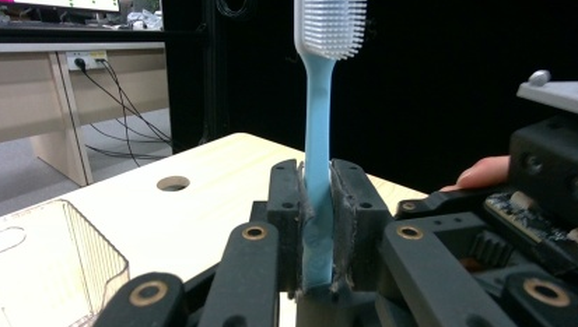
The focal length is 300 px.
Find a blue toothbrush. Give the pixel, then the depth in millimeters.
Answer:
[316,169], 92 millimeters

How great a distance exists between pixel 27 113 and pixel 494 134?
1822mm

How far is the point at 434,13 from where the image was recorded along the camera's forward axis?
88.8 centimetres

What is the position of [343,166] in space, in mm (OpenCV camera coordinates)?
(19, 1, 106)

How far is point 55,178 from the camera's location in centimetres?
166.4

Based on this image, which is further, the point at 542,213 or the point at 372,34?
the point at 372,34

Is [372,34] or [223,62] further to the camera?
[223,62]

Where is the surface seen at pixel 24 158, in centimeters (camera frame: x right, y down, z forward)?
(-159.6, -3.0, 181.3)

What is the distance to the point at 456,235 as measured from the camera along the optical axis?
0.13 metres

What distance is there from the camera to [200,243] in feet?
1.17

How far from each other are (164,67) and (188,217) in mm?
1514

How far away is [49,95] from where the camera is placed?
1349 millimetres

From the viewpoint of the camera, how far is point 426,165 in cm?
104.9

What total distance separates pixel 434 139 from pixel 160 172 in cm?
86.4

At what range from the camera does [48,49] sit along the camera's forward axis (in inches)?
49.45

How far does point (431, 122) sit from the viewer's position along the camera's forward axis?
991 millimetres

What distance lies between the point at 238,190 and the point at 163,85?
1478 millimetres

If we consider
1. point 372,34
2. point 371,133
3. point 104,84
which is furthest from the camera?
point 104,84
